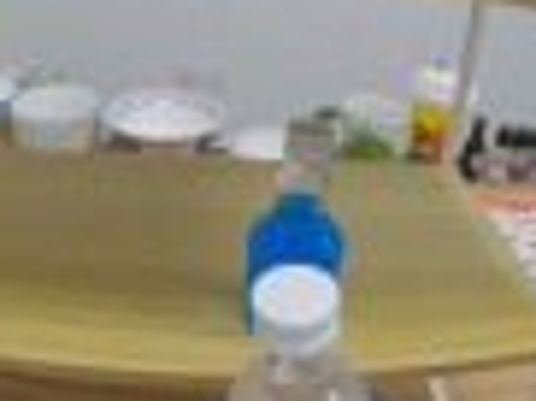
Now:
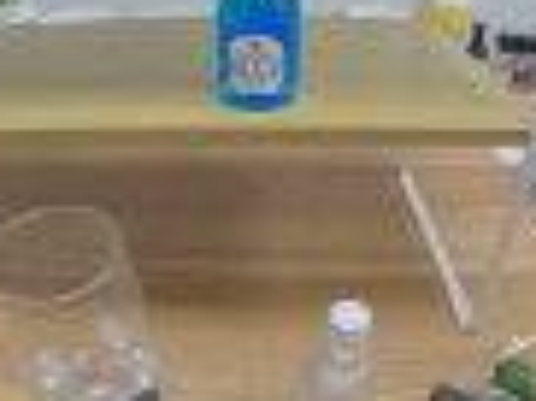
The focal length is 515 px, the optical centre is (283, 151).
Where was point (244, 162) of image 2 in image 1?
hidden
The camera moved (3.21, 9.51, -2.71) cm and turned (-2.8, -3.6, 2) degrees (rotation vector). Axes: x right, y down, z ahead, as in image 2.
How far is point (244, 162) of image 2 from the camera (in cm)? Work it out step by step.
Same point in image 1: hidden, so can't triangulate
Depth ≈ 51.6 cm
